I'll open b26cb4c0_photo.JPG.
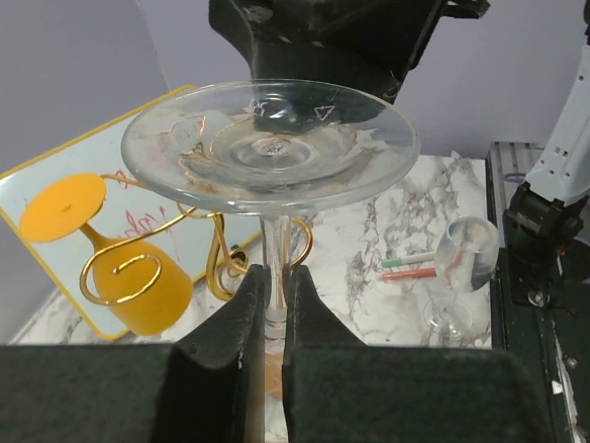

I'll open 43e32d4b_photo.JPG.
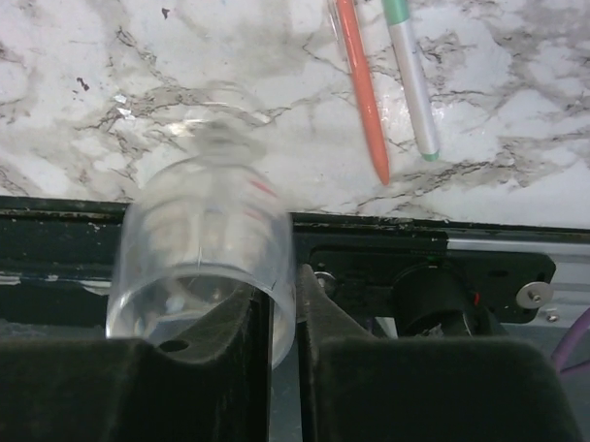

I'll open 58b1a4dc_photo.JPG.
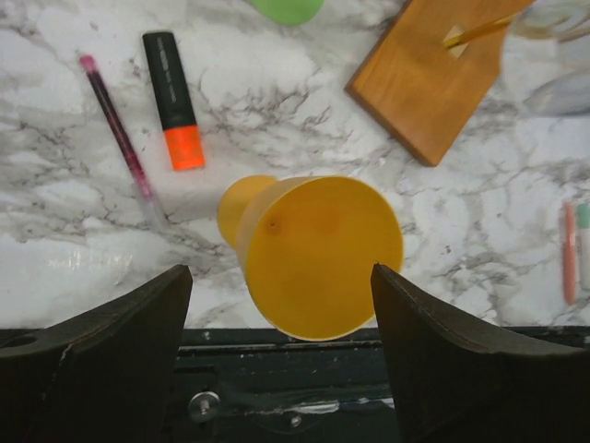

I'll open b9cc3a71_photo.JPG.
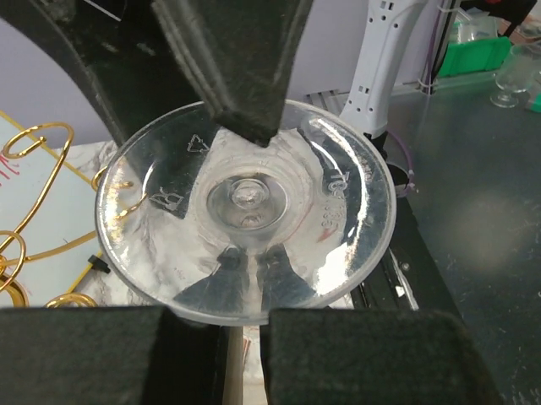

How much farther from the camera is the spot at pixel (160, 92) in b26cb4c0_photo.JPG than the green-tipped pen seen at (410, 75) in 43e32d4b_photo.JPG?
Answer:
708 millimetres
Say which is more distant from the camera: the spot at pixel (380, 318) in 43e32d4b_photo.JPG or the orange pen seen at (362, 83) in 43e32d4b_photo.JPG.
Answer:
the spot at pixel (380, 318) in 43e32d4b_photo.JPG
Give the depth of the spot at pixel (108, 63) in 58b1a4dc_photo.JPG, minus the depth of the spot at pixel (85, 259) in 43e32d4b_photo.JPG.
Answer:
-69 millimetres
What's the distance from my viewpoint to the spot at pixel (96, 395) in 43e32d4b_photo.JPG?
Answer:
30 millimetres
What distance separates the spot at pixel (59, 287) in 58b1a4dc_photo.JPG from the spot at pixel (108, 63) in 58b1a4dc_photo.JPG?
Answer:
181 millimetres
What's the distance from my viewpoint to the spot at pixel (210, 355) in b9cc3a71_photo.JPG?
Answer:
51 millimetres
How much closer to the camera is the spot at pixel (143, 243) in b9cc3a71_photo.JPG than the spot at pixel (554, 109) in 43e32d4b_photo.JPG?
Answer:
172 millimetres
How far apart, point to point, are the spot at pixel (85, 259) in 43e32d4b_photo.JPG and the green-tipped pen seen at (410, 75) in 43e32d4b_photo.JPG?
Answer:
310 millimetres
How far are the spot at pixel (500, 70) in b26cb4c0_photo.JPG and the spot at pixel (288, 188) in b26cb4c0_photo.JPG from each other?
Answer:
797 millimetres
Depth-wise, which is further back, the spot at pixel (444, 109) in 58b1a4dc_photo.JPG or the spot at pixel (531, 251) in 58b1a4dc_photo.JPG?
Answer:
the spot at pixel (531, 251) in 58b1a4dc_photo.JPG
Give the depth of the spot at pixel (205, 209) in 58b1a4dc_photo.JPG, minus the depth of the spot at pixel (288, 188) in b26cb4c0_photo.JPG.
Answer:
223 millimetres
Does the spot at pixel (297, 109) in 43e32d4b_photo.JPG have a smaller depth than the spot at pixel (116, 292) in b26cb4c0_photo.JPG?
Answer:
yes
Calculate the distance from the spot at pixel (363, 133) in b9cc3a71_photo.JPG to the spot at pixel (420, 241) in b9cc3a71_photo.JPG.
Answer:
206 millimetres
